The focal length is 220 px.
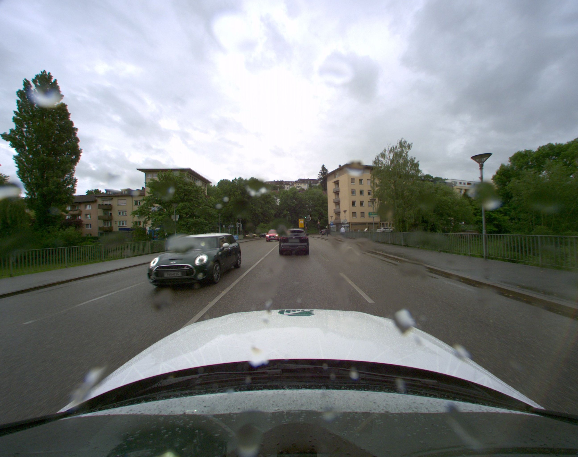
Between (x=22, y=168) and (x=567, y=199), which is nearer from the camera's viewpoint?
(x=567, y=199)

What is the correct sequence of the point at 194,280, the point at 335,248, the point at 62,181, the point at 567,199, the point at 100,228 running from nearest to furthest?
the point at 194,280, the point at 335,248, the point at 567,199, the point at 62,181, the point at 100,228

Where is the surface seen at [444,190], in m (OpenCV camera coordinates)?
(31.09, -7.50, 44.46)

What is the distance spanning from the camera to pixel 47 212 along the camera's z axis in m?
42.6

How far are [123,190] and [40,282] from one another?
64655mm

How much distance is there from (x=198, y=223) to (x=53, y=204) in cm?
2894

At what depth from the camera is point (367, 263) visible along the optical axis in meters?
9.18

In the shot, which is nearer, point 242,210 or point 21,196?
point 21,196

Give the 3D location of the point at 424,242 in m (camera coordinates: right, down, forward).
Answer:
(8.02, 0.89, 13.22)

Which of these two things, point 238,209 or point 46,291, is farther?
point 238,209

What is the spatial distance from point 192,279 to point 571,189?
167 feet

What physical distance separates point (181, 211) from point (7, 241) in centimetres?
3310

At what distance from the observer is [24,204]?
3740cm

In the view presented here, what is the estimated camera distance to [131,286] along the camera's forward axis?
21.0 ft

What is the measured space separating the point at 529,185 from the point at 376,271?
4310 centimetres

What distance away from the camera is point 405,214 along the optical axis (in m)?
40.2

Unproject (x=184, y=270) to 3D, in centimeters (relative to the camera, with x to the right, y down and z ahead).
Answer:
(-302, 117, 602)

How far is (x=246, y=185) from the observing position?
2202 inches

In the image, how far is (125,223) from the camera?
2291 inches

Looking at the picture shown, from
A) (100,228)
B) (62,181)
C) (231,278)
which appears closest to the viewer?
(231,278)

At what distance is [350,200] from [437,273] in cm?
4952

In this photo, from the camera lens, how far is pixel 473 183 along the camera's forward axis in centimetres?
7665

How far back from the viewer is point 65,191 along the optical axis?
4405 centimetres
